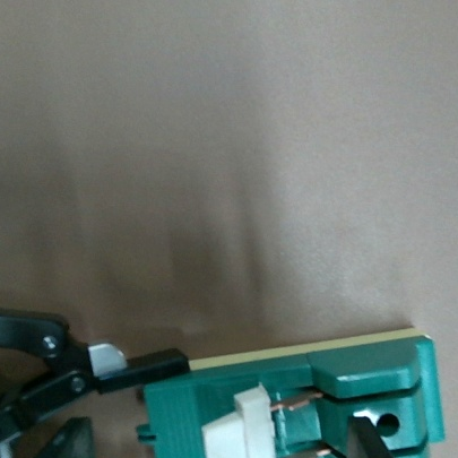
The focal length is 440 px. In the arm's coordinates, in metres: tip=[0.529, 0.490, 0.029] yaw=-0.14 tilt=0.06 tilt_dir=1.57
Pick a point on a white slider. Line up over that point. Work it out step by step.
White slider: pixel (239, 443)
Spot straight below the gripper: (218, 432)
Offset right in the image: about 0.007 m
Offset up in the image: about -0.001 m
Image right, in the arm's axes = (cos(yaw), sin(yaw)) = (cos(-0.14), sin(-0.14)) = (0.990, -0.140)
Image up, in the arm's axes = (-sin(yaw), cos(yaw)) = (0.140, 0.990)
Move = offset right * image right + offset up * image up = 0.007 * (0.990, -0.140) + (-0.001) * (0.140, 0.990) = (0.007, -0.002) m
Target = tip + move = (0.529, 0.490) + (0.007, -0.002) = (0.536, 0.488) m
Length of the move = sqrt(0.007^2 + (-0.002)^2) = 0.007 m
Lined up already (within 0.02 m)? 0.007 < 0.02, so yes
